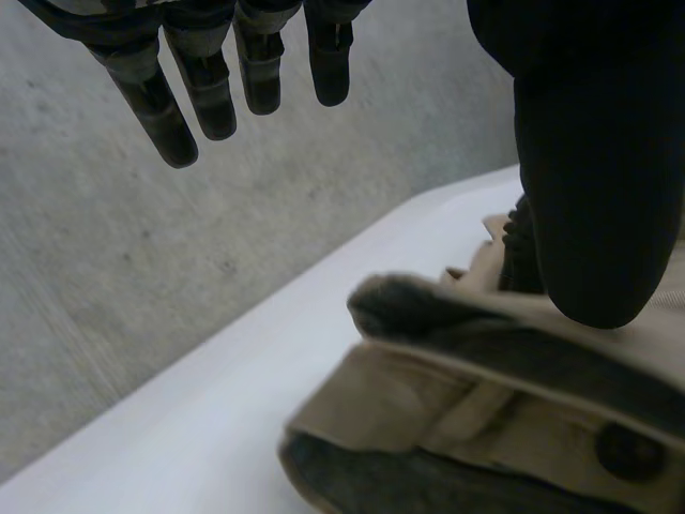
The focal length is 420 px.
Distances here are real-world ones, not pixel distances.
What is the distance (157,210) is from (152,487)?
35.9cm

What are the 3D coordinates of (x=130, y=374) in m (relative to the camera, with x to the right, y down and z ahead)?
(-0.270, 0.144, 0.528)

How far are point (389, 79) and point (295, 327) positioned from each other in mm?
622

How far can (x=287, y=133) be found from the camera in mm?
711

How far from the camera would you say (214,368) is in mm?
482

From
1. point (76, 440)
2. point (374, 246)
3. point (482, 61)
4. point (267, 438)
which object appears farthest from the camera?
point (482, 61)

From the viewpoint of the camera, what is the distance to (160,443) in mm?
383

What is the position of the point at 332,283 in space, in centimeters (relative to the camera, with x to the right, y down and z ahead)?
(-1.5, 3.1, 57.1)

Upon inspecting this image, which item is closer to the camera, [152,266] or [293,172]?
[152,266]

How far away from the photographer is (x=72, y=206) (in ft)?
1.666

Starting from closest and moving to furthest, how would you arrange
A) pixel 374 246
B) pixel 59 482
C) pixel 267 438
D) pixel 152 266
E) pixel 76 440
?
pixel 267 438 < pixel 59 482 < pixel 76 440 < pixel 152 266 < pixel 374 246

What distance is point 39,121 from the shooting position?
496 millimetres

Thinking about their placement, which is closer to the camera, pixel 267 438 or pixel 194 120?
pixel 267 438

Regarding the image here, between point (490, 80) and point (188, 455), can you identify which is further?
point (490, 80)

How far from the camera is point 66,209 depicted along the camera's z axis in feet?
1.655

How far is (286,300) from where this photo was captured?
0.595 m

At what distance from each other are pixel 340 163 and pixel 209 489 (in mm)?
596

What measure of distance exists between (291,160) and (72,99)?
318 mm

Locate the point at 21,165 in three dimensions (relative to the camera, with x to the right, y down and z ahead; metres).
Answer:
(-0.372, -0.110, 0.481)

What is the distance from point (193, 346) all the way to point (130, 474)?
9.13 inches

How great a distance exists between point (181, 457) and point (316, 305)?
225 millimetres

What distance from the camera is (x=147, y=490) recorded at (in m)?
0.329

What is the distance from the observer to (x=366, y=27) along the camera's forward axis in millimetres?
853
